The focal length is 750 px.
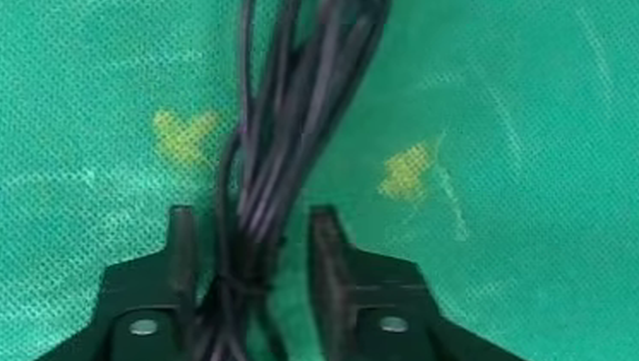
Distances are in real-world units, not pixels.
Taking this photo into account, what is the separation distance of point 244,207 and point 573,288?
0.102m

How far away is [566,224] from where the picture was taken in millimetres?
200

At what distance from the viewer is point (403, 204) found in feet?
0.600

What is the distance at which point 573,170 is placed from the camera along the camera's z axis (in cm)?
19.9

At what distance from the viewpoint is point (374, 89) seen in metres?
0.177

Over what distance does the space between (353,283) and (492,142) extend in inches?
3.19

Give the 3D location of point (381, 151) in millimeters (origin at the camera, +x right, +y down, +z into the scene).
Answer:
(14, -7, 179)

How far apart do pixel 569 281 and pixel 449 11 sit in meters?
0.076

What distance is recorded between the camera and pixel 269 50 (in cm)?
15.5

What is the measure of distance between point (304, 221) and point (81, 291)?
0.053 meters

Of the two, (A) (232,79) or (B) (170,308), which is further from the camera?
(A) (232,79)

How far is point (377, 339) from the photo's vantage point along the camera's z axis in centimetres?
10.8

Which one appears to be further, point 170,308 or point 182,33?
point 182,33

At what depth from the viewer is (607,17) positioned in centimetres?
19.8

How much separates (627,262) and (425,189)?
2.48 inches

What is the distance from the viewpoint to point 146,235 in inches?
6.39

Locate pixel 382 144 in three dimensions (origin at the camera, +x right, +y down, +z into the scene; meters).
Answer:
(0.014, -0.008, 0.179)

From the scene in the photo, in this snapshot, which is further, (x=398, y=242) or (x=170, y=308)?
(x=398, y=242)

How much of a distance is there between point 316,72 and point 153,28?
0.042 m

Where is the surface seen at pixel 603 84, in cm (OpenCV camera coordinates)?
(7.0, -2.3, 19.9)

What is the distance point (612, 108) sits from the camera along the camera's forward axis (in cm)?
20.1
